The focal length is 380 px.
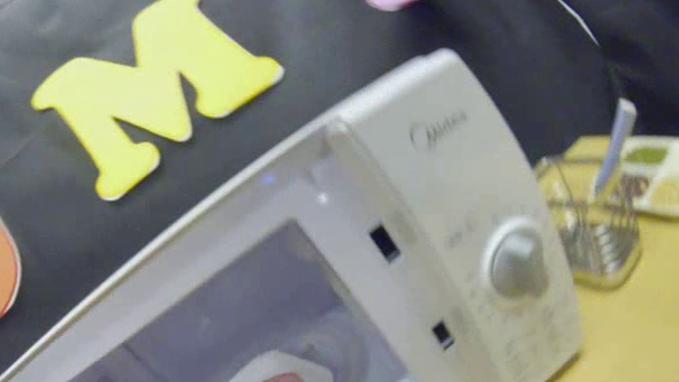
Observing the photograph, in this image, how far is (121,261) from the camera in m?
0.48

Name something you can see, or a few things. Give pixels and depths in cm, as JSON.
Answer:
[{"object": "microwave", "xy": [427, 190], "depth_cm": 16.9}]

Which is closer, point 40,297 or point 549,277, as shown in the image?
point 549,277

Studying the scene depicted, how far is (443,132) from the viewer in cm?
17.1

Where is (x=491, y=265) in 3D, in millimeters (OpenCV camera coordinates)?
(81, 38, 179)

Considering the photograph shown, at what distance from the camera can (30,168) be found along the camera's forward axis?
44.7 cm

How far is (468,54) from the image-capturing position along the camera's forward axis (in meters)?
0.62

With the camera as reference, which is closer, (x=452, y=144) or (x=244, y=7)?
(x=452, y=144)

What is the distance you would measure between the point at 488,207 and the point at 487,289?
48 millimetres

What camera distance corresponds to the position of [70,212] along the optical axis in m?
0.46

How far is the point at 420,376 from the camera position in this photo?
0.704ft

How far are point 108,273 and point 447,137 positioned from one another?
524 millimetres

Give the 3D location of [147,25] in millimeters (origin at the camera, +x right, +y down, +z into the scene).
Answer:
(-303, -357, 539)

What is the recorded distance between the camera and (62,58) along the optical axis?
1.651ft

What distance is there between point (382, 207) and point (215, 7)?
1.900 feet

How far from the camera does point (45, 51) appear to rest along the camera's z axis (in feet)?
1.61

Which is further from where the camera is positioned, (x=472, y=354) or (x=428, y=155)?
(x=472, y=354)

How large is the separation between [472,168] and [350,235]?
0.07 meters
